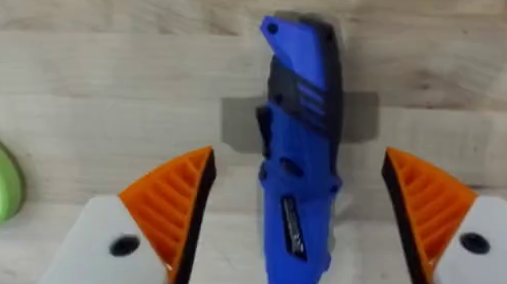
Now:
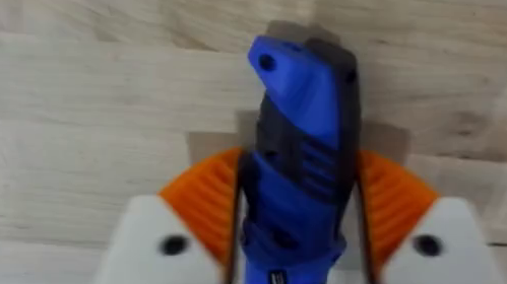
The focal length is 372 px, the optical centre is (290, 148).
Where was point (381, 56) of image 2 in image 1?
[354, 31]
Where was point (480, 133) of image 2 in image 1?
[436, 86]
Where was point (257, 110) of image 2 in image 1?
[268, 73]
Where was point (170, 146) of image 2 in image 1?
[206, 112]
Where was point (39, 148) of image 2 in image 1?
[111, 119]
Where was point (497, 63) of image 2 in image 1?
[438, 30]
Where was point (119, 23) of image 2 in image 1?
[174, 20]
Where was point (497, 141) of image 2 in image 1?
[451, 92]
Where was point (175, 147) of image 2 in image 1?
[210, 112]
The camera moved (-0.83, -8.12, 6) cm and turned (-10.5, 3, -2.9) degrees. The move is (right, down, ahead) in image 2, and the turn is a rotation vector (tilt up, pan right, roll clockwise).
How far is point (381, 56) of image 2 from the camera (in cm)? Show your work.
In image 1: (354, 31)
Lens distortion: small
Corrected for the turn = (354, 31) rotated by (10.5, -3, 2.9) degrees = (346, -45)
Parallax in y = -45 − 56 = -101 px
Pixels from centre = -45 − 148 = -193 px
Depth = (focal length × move down − pixels from centre × move ahead) / parallax = (372 × (-8.12) − (-193) × 6) / (-101) = (-3020.64 − (-1158)) / (-101) = -1862.64 / (-101) = 18.4 cm
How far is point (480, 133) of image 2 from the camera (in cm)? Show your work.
In image 1: (436, 86)
Lens distortion: small
Corrected for the turn = (436, 86) rotated by (10.5, -3, 2.9) degrees = (425, 22)
Parallax in y = 22 − 133 = -111 px
Pixels from centre = 22 − 148 = -126 px
Depth = (focal length × move down − pixels from centre × move ahead) / parallax = (372 × (-8.12) − (-126) × 6) / (-111) = (-3020.64 − (-756)) / (-111) = -2264.64 / (-111) = 20.4 cm
